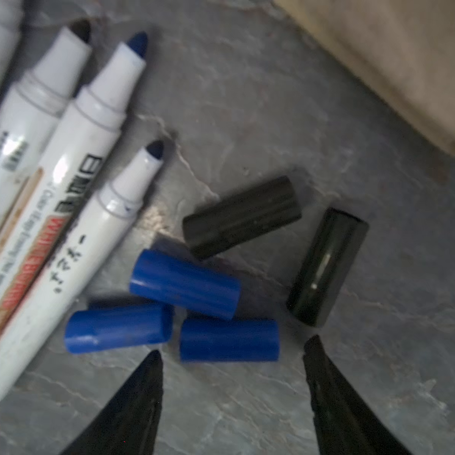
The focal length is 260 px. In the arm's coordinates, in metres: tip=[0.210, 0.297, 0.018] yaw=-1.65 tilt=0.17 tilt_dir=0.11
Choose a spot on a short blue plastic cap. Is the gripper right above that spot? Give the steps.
Short blue plastic cap: at (229, 339)
Spot straight below the gripper: (233, 349)
Gap right in the image ≈ -0.001 m
Gap up in the image ≈ 0.014 m
Image right, in the arm's axes = (cos(yaw), sin(yaw)) = (cos(-1.65), sin(-1.65)) = (-0.079, -0.997)
Image up, in the arm's axes = (-sin(yaw), cos(yaw)) = (0.997, -0.079)
Move = gap right × image right + gap up × image up = -0.001 × (-0.079, -0.997) + 0.014 × (0.997, -0.079) = (0.014, 0.000) m
Goal = tip + move = (0.210, 0.297) + (0.014, 0.000) = (0.224, 0.297) m
Length of the move = √(0.014² + 0.000²) = 0.014 m
Lined up (within 0.02 m)? 0.014 < 0.02, so yes
